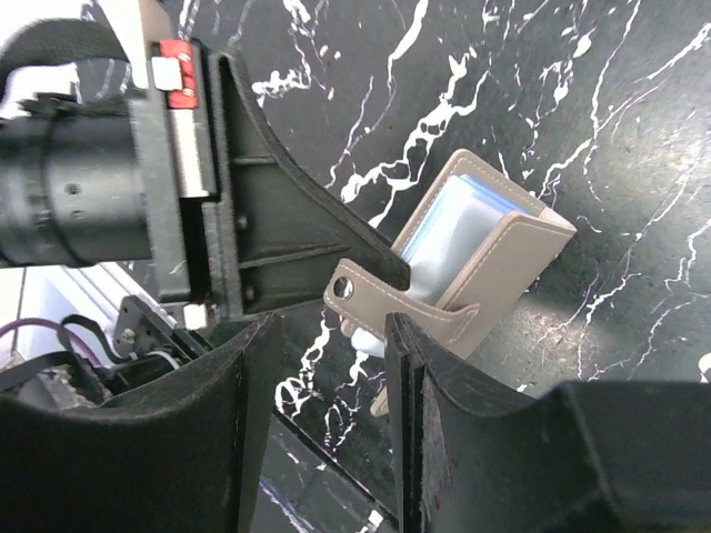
What distance is the spot at (516, 160) from the camera at (centimeters)? Reply in plain English. Answer: From the viewpoint of this photo, the spot at (516, 160) is 23.2 centimetres away.
What is the direct line distance between the spot at (3, 272) and the spot at (606, 50) (centimeters)? Reply in plain English. Answer: Measured in 3D, the distance from the spot at (3, 272) to the spot at (606, 50) is 65.9 centimetres.
nearer the camera? the spot at (3, 272) or the spot at (580, 197)
Reply in plain English. Answer: Of the spot at (3, 272) and the spot at (580, 197), the lower depth value goes to the spot at (580, 197).
